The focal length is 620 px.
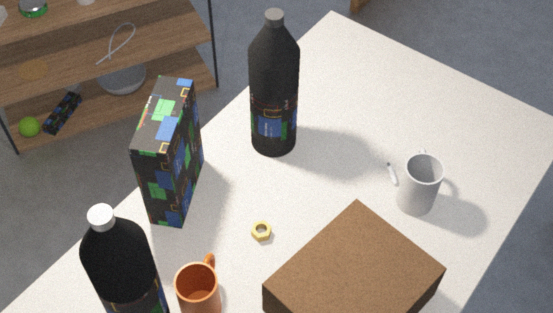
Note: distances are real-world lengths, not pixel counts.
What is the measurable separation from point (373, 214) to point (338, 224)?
61 mm

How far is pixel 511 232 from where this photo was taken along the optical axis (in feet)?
6.85

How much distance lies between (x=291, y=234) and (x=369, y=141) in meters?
0.26

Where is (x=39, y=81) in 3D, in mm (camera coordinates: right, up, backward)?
(-818, 258, -2143)

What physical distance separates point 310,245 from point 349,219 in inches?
3.16

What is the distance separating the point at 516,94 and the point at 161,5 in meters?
1.45

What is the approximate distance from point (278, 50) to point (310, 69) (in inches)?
13.86

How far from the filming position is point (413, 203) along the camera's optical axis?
1.08m

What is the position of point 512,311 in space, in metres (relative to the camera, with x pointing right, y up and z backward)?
(0.733, -0.481, -1.916)

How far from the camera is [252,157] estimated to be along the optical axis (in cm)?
118.4

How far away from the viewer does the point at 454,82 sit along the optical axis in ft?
4.30

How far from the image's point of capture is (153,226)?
1089 mm

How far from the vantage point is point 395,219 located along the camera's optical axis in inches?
43.37

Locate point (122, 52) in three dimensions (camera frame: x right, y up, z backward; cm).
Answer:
(-55.7, 37.6, -223.6)

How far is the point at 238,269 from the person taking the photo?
1040 millimetres

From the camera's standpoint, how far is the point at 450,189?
114.3 centimetres

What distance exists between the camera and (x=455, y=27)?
2.73 m

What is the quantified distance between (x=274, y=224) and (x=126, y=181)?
123.2 cm
